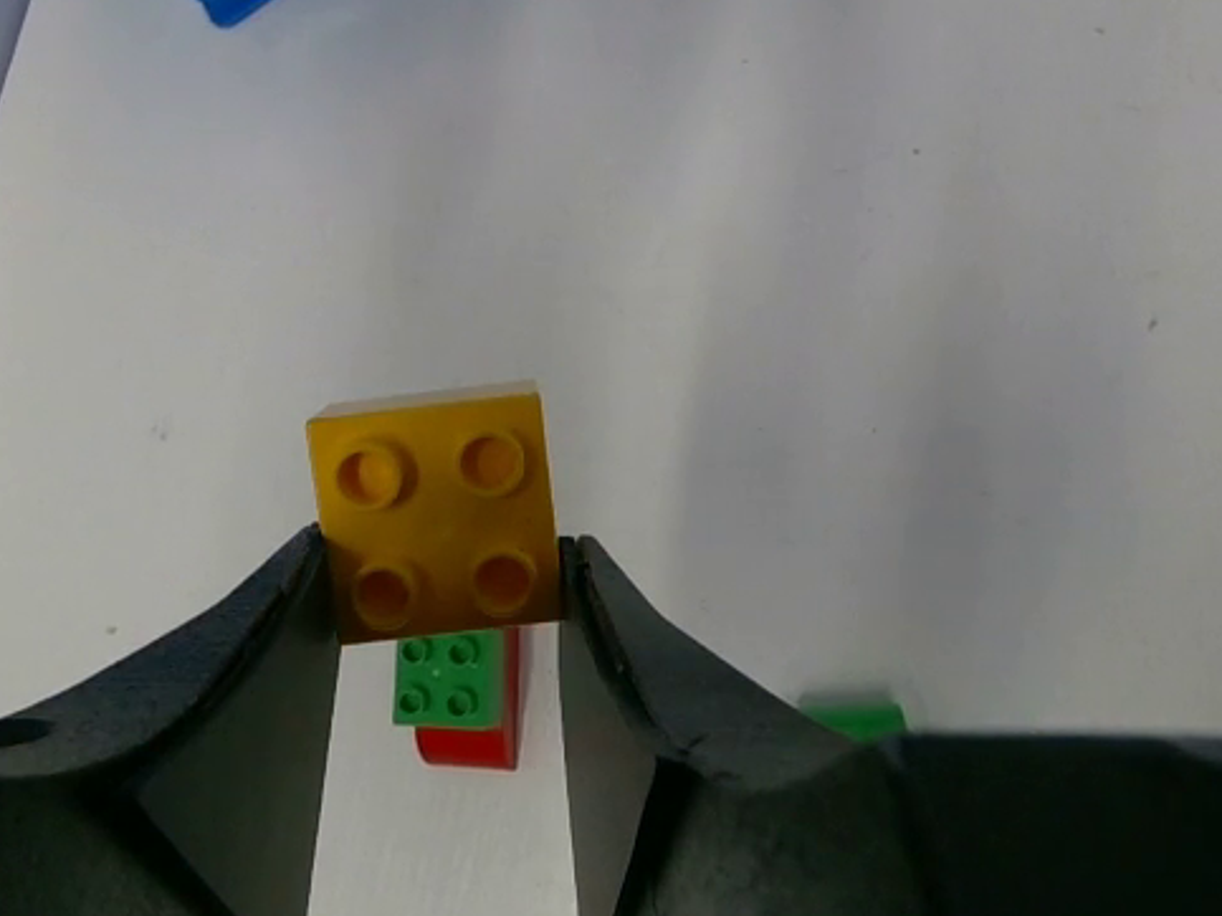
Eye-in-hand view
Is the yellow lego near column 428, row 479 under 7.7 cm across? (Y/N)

Y.

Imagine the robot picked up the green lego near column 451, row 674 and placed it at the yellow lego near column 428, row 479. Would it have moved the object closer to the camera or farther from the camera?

Closer.

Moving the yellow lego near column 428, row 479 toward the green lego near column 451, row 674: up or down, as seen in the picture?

Down.

